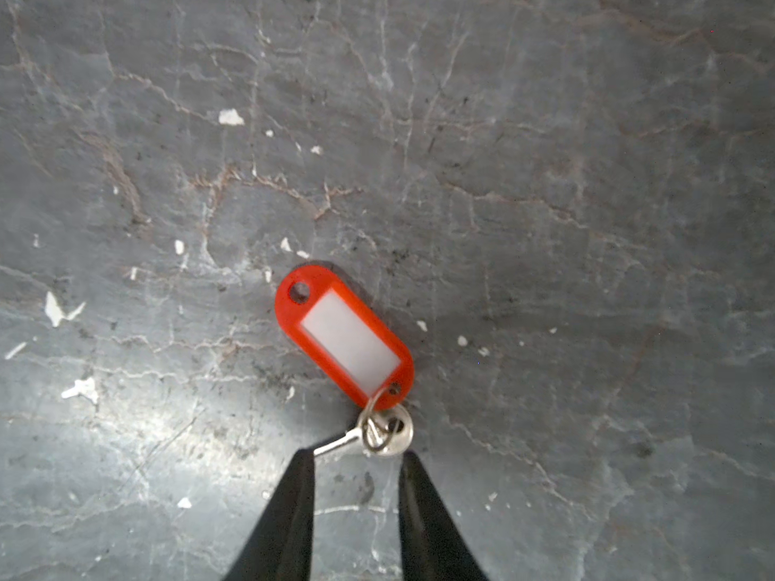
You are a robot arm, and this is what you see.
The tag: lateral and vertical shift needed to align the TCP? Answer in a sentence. To line the gripper up with the tag, it should move 0.7 cm to the left and 2.5 cm up.
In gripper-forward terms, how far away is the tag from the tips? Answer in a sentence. The axial distance from the jaws to the tag is 2.7 cm.
